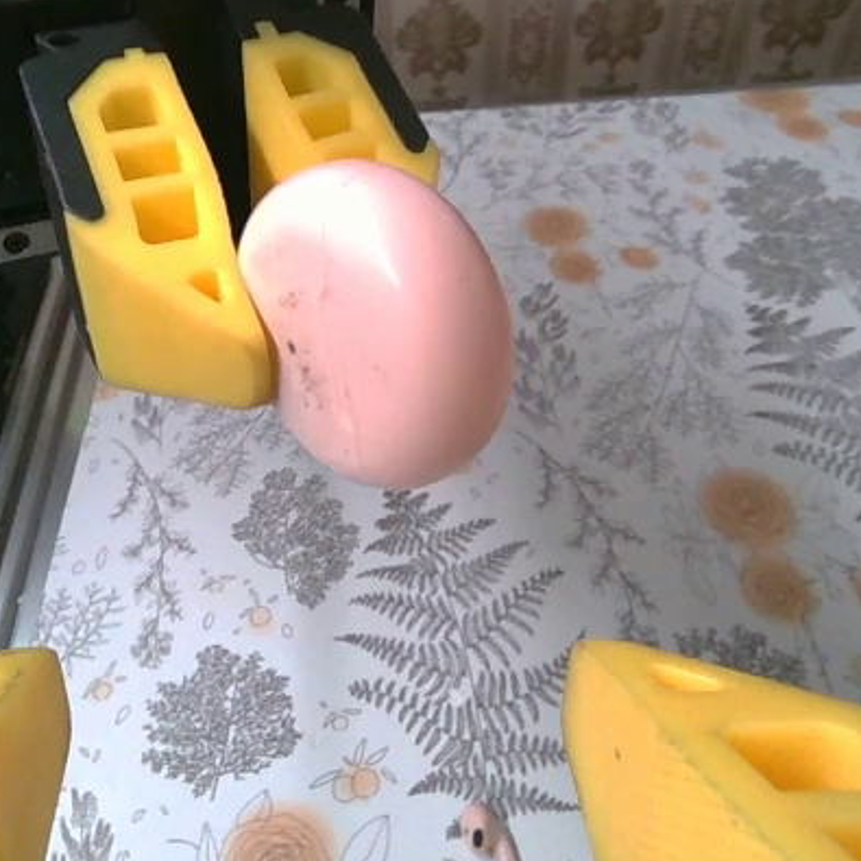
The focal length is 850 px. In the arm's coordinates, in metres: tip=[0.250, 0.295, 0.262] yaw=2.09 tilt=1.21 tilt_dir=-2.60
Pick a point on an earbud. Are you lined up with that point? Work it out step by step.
Earbud: at (484, 831)
Going straight down, the gripper lands: below the picture
Error right in the picture ≈ 0.045 m
Error up in the picture ≈ 0.049 m
Picture right, in the arm's axes = (cos(yaw), sin(yaw)) = (cos(2.09), sin(2.09)) = (-0.496, 0.868)
Picture up, in the arm's axes = (-sin(yaw), cos(yaw)) = (-0.868, -0.496)
Move = error right × picture right + error up × picture up = 0.045 × (-0.496, 0.868) + 0.049 × (-0.868, -0.496) = (-0.065, 0.015) m
New position = tip + move = (0.250, 0.295) + (-0.065, 0.015) = (0.185, 0.310) m
Distance to move = √((-0.065)² + 0.015²) = 0.067 m
Lined up (within 0.02 m)? 0.067 ≥ 0.02, so no
